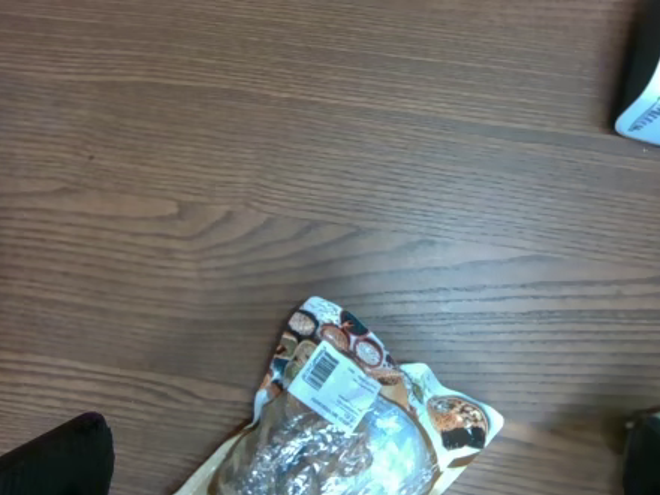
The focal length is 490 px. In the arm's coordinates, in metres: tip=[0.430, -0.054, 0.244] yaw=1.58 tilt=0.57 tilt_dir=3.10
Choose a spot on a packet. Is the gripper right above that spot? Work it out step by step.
Packet: pixel (361, 440)
Going straight down, the gripper lands at: (348, 360)
Error right in the image ≈ 0.010 m
Error up in the image ≈ -0.049 m
Image right, in the arm's axes = (cos(yaw), sin(yaw)) = (cos(1.58), sin(1.58)) = (-0.009, 1.000)
Image up, in the arm's axes = (-sin(yaw), cos(yaw)) = (-1.000, -0.009)
Move = error right · image right + error up · image up = 0.010 · (-0.009, 1.000) + (-0.049) · (-1.000, -0.009) = (0.049, 0.010) m
Target = tip + move = (0.430, -0.054) + (0.049, 0.010) = (0.479, -0.044) m
Length of the move = √(0.049² + 0.010²) = 0.050 m
Lined up (within 0.02 m)? 0.050 ≥ 0.02, so no
